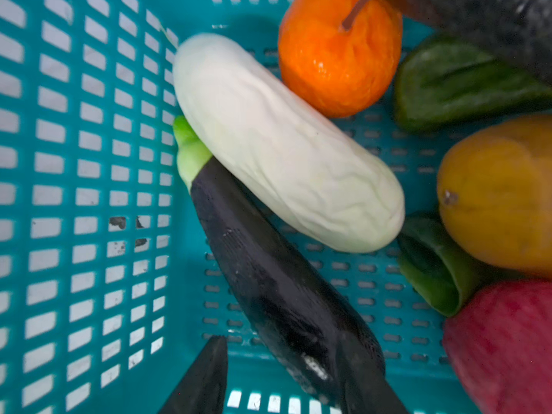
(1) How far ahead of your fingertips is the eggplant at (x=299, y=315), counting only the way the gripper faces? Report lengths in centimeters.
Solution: 1.9 cm in the pointing direction.
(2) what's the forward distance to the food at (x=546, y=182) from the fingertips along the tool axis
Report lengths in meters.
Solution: Close to 0.019 m.
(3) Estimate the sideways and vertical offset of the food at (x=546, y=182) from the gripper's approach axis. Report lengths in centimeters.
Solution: The gripper should go 9.2 cm right and 5.3 cm up.
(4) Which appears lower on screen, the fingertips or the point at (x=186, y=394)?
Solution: The point at (x=186, y=394) is lower in the image.
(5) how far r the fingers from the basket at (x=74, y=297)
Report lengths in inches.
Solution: 3.2 in in a straight line.
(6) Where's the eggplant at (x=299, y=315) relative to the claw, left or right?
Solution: From what I can see, right.
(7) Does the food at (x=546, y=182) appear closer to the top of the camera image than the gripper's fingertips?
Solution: Yes.
